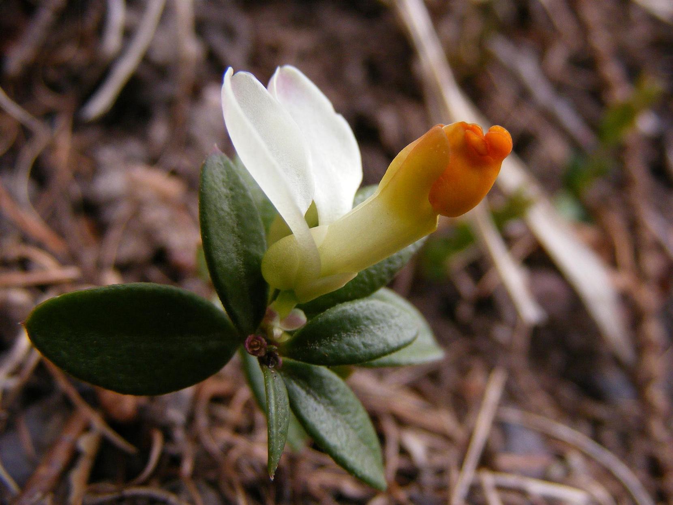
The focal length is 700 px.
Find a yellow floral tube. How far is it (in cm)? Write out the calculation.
Location: (397, 207)
Opposite edges: (278, 288), (508, 132)
Span in the image = √((508 - 278)² + (288 - 132)²) = 278 px
Actual span ≈ 1.9 cm
Depth = focal length · actual span / span in the image = 700 · 1.9 / 278 = 4.8 cm
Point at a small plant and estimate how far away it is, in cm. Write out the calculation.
Location: (285, 272)
Opposite edges: (113, 390), (500, 127)
Span in the image = √((500 - 113)² + (390 - 127)²) = 468 px
Actual span ≈ 3.3 cm
Depth = focal length · actual span / span in the image = 700 · 3.3 / 468 = 4.9 cm
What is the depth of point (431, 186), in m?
0.048
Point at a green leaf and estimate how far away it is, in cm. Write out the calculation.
Location: (134, 337)
Opposite edges: (27, 329), (239, 343)
Span in the image = √((239 - 27)² + (343 - 329)²) = 212 px
Actual span ≈ 1.4 cm
Depth = focal length · actual span / span in the image = 700 · 1.4 / 212 = 4.6 cm
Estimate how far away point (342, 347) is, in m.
0.050
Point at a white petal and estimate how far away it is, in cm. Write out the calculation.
Location: (271, 152)
Opposite edges: (230, 67), (319, 267)
Span in the image = √((319 - 230)² + (267 - 67)²) = 219 px
Actual span ≈ 1.5 cm
Depth = focal length · actual span / span in the image = 700 · 1.5 / 219 = 4.8 cm
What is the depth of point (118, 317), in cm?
4.7
